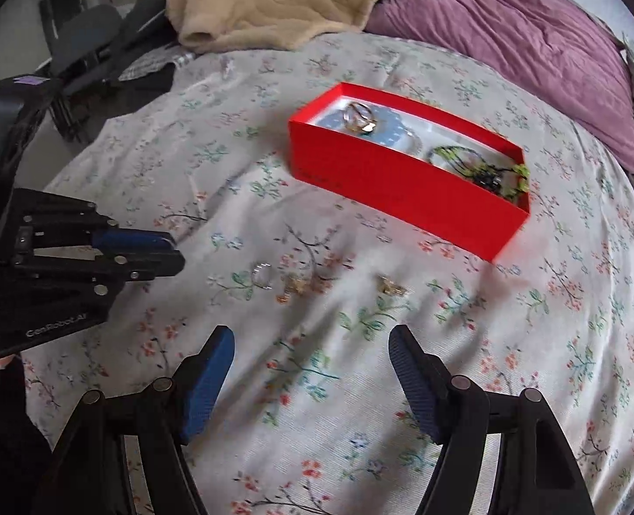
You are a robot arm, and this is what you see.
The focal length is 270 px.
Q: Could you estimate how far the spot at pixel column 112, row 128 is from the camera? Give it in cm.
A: I'd say 36.8 cm.
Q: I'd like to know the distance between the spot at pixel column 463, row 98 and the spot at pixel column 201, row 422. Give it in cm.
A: roughly 42.1 cm
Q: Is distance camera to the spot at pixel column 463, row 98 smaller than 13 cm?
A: no
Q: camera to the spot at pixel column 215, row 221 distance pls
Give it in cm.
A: Roughly 19.0 cm.
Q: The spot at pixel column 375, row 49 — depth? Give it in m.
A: About 0.345 m.
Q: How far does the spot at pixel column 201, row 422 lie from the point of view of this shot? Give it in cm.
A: The depth is 6.7 cm.
